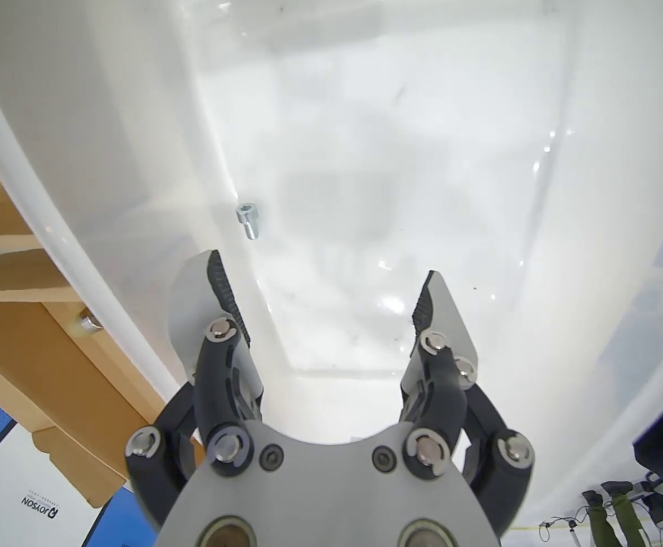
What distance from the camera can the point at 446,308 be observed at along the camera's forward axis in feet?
0.35

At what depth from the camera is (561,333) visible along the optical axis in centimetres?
18.6

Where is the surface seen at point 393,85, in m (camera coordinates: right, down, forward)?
(0.029, -0.088, 0.122)

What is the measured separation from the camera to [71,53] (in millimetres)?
128

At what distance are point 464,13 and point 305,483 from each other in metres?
0.17

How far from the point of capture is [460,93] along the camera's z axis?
0.394 feet

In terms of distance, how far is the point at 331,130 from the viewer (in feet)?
0.45

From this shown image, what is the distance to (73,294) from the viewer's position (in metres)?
0.13

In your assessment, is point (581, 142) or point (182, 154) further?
point (182, 154)

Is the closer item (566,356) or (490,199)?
(490,199)

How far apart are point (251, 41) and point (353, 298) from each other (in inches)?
6.17

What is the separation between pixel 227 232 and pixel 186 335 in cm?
10.2

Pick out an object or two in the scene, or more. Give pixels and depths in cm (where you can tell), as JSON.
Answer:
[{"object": "small silver bolt", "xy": [248, 220], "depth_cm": 16.5}, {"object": "clear tray", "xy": [402, 155]}]

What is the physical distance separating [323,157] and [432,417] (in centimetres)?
12.9

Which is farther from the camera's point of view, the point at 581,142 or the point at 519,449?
the point at 581,142

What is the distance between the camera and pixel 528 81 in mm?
113

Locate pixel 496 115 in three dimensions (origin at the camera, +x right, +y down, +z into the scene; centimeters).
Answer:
(7.8, -7.4, 12.2)

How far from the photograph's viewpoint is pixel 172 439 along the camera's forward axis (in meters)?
0.07
